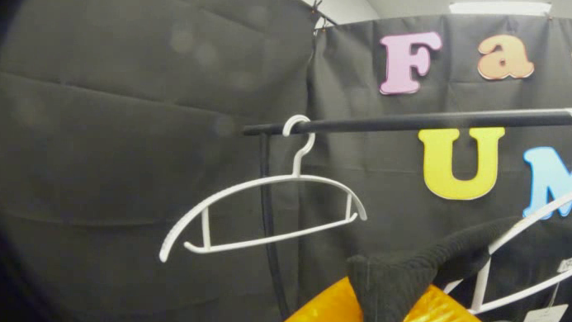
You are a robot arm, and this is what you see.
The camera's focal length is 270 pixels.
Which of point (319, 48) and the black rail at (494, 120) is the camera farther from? Point (319, 48).
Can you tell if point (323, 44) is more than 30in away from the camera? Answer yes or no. Yes.
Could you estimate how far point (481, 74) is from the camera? 79.3cm.
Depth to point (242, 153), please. 101.4cm.
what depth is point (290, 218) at 113.4cm.
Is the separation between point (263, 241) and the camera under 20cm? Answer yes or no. No.
